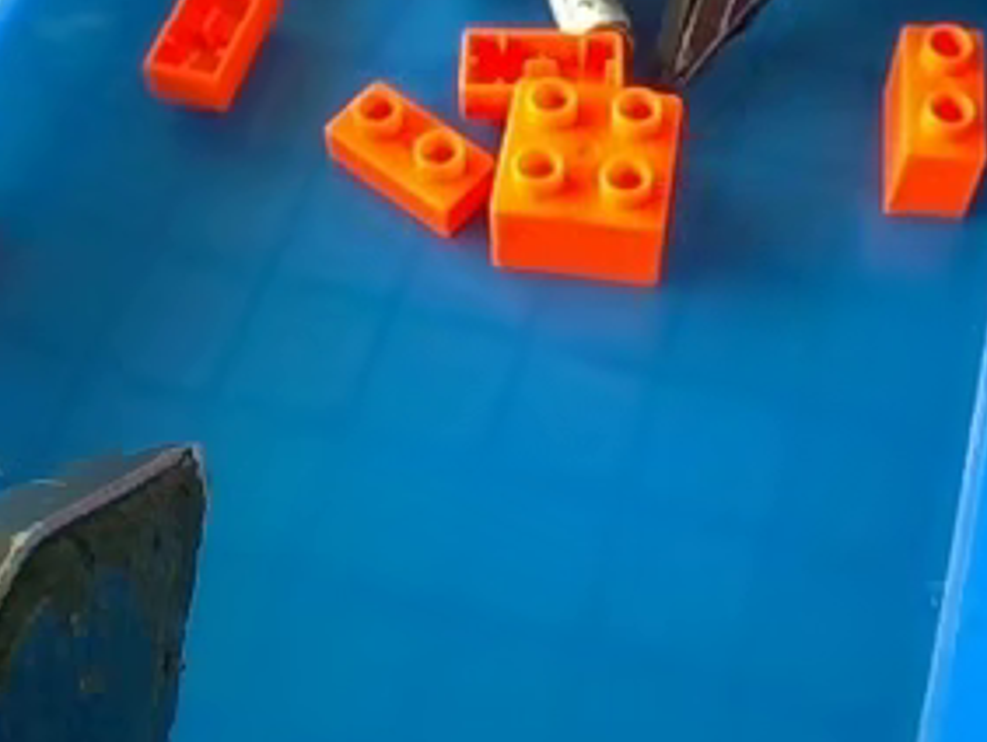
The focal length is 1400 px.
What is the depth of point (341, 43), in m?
0.271
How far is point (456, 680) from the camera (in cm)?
21.3
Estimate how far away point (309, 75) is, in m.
0.267
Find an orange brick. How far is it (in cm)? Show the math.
Location: (589, 152)
Opposite edges: (572, 273), (597, 86)
Size in the image = √((597 − 572)² + (273 − 86)²) = 189 px
Physical size ≈ 3.3 cm
Distance = focal length × physical size ÷ size in the image = 1400 × 3.3 ÷ 189 = 24.4 cm
